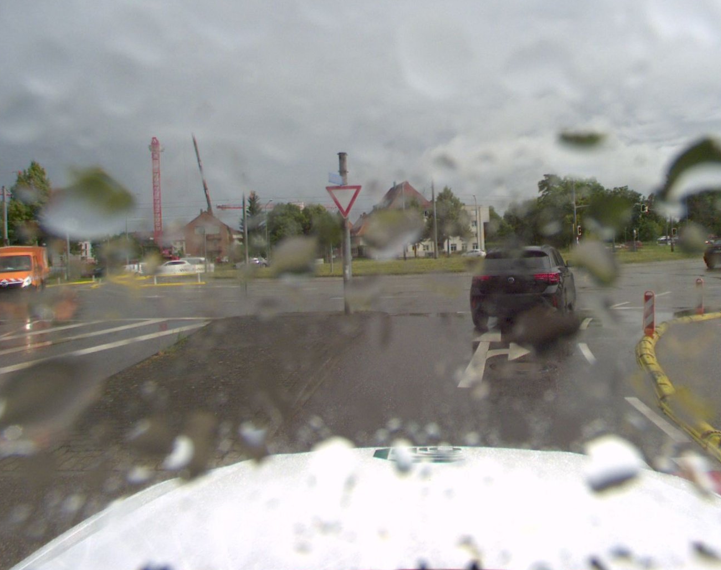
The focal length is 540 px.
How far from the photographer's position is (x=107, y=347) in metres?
10.7

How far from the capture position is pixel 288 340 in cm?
903

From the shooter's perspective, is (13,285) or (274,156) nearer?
(274,156)

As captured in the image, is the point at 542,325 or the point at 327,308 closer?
the point at 542,325

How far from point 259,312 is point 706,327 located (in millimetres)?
9641

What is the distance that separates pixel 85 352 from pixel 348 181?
623 cm

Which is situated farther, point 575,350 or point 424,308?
point 424,308

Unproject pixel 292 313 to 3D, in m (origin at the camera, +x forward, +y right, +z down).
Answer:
(13.28, -1.58, 0.64)

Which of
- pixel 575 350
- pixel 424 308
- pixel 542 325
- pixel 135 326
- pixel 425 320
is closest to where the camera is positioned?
pixel 575 350

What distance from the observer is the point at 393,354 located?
796cm

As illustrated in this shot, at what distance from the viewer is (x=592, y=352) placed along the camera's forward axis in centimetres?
831

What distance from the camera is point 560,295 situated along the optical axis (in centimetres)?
920

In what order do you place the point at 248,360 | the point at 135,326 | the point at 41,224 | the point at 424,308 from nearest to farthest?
the point at 248,360 → the point at 424,308 → the point at 135,326 → the point at 41,224

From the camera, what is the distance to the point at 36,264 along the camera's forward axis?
26.6 meters

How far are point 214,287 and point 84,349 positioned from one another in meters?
17.0

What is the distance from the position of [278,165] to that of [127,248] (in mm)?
63395

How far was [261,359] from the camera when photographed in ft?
24.2

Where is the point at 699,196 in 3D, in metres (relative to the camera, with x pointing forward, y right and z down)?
(8.96, 6.05, -1.55)

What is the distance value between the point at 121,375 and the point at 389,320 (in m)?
6.33

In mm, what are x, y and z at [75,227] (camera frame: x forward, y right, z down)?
(72995, -36491, -7616)

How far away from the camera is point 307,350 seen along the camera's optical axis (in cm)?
789

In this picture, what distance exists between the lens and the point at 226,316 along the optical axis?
12.8 m

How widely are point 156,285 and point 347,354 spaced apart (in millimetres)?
26998
